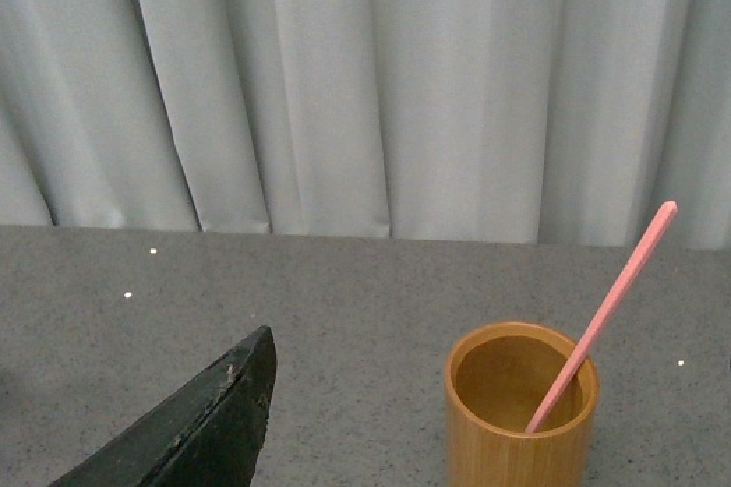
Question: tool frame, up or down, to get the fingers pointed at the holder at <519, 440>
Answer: The gripper should go down.

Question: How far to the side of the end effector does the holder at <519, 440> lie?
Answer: 27 millimetres right, approximately.

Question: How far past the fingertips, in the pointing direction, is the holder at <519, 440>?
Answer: Approximately 102 millimetres.

